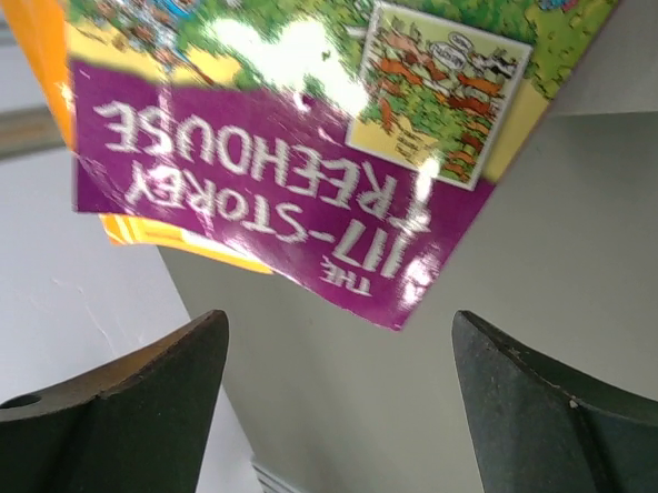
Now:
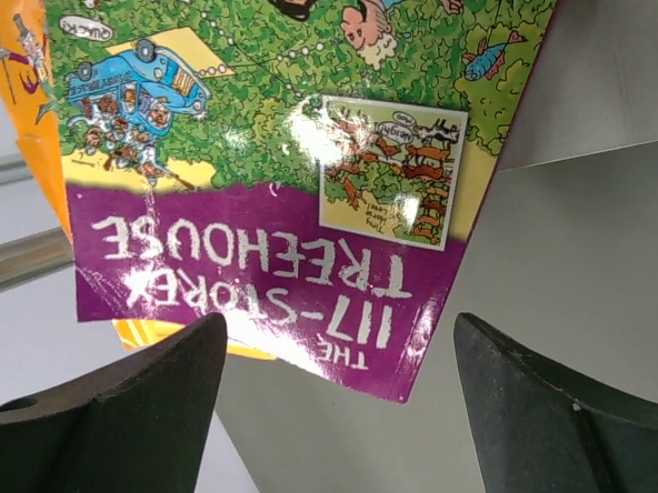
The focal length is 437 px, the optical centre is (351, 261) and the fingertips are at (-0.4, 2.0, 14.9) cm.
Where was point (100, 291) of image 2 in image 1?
[99, 182]
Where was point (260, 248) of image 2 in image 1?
[278, 160]
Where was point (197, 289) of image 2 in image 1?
[204, 194]
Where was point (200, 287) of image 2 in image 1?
[208, 192]
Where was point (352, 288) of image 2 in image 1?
[369, 214]
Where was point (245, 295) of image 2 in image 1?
[253, 207]
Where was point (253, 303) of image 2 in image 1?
[261, 216]
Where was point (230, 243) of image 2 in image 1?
[246, 150]
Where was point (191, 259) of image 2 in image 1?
[202, 161]
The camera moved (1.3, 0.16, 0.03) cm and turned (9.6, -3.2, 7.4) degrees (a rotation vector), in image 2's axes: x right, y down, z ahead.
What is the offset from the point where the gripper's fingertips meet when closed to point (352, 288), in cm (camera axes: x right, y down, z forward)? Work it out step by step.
In image 1: (369, 214)
Lens distortion: small
Without the rotation = (369, 214) rotated by (-9.6, 3.2, -7.4) degrees = (392, 284)
Parallax in x = 392 − 352 = 40 px
Pixels from centre = 392 − 351 = 41 px
Depth = (focal length × move right − pixels from centre × move ahead) ÷ parallax = (437 × 1.3 − 41 × 0.03) ÷ 40 = (568.1 − 1.23) ÷ 40 = 566.87 ÷ 40 = 14.2 cm
Right of the camera = (x − centre x) × depth ÷ focal length = (352 − 351) × 14.2 ÷ 437 = 0.0 cm
Down from the camera = (y − centre y) × depth ÷ focal length = (288 − 261) × 14.2 ÷ 437 = 0.9 cm
Offset = (right, down, depth) − fingertips = (0.0, 0.9, 14.2) − (-0.4, 2.0, 14.9) = (0.4, -1.1, -0.7) cm
Is that point where the fingertips would close? maybe
